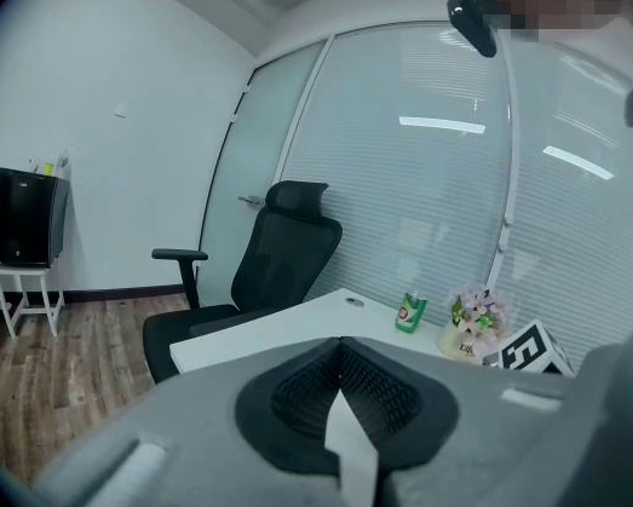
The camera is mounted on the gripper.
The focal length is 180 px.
From the lens, point <435, 242> is about 597 millimetres away.
The z-distance from the camera to point <410, 208> is 648 millimetres.
From the viewpoint, point <383, 128> is farther than point <473, 201> by approximately 188 millimetres.
The straight-line distance between point <410, 208> and point <473, 201> is 244 millimetres.
The depth of point <195, 137> is 1306 millimetres.
